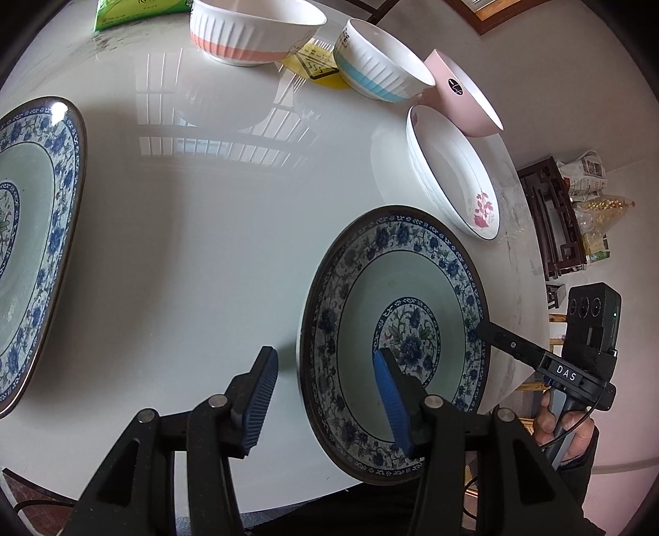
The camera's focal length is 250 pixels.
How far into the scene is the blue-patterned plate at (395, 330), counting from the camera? 0.163 metres
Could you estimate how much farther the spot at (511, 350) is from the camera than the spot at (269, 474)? 0.058 metres
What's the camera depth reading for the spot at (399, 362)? 0.161 metres
